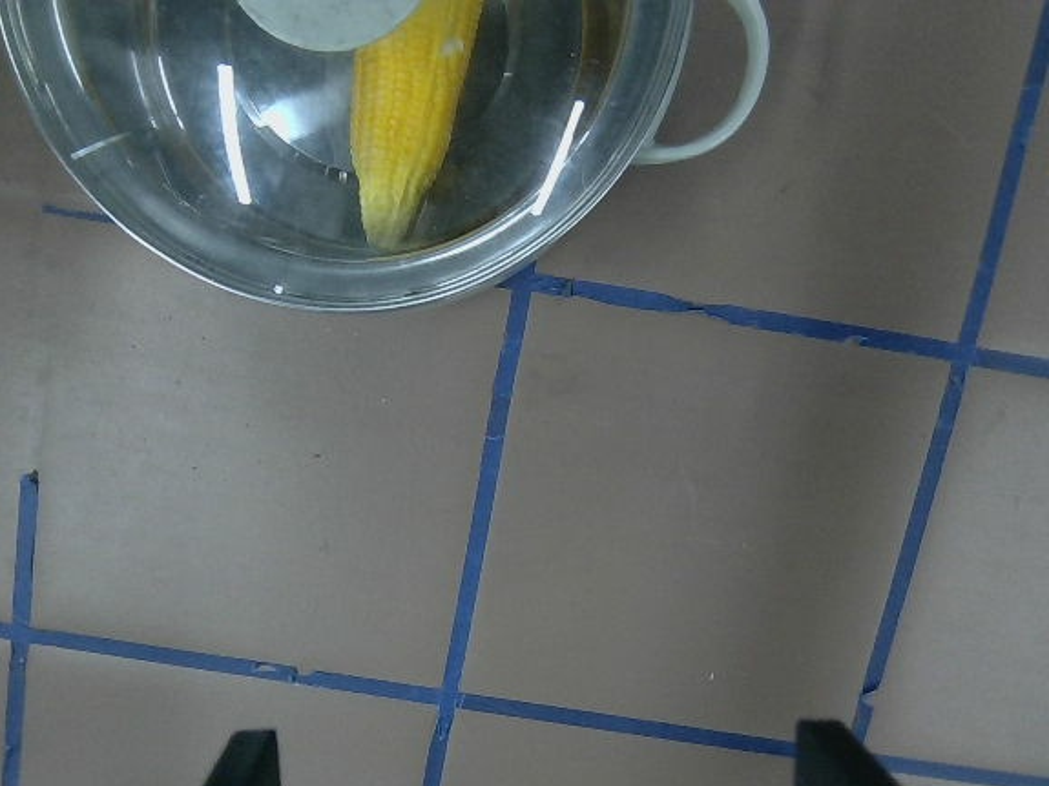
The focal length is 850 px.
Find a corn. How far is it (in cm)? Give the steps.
Position in the image: (411, 73)
Endpoints: (353, 105), (452, 130)
Span in the image = √((452 - 353)² + (130 - 105)²) = 102 px
Actual span ≈ 4.1 cm
Distance from the camera = focal length · actual span / span in the image = 850 · 4.1 / 102 = 34.2 cm
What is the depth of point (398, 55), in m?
0.325
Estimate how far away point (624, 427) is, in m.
0.455
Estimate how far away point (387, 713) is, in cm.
48.6
